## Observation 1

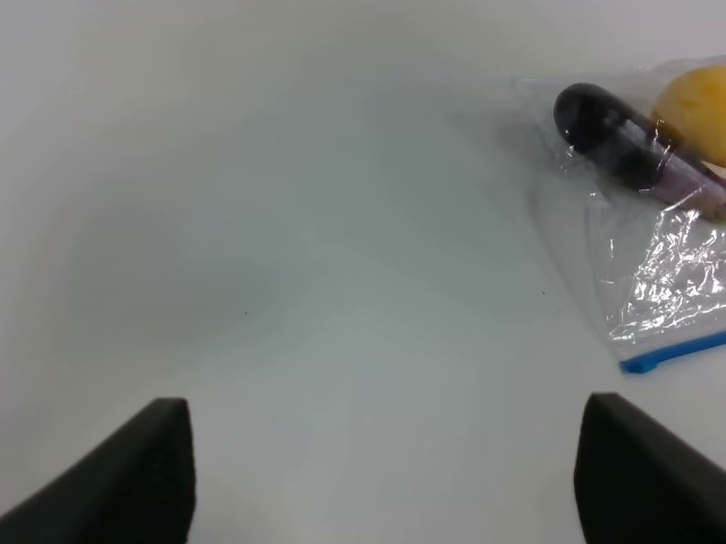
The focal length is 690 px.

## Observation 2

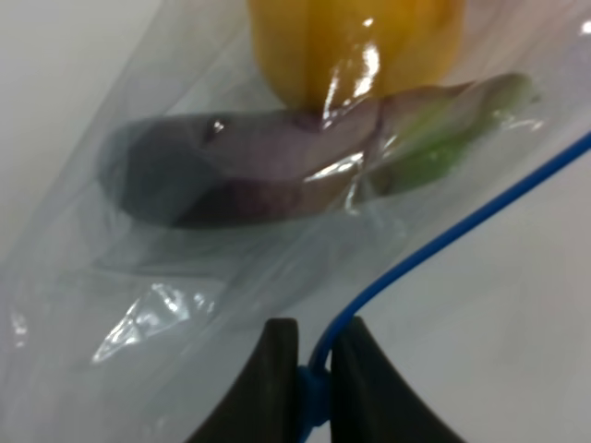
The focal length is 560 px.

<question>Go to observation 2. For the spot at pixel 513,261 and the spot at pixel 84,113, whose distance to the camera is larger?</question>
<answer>spot at pixel 84,113</answer>
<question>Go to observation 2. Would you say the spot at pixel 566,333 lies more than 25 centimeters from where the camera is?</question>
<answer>nope</answer>
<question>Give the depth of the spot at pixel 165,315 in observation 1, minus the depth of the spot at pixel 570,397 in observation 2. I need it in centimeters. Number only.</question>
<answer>16.1</answer>
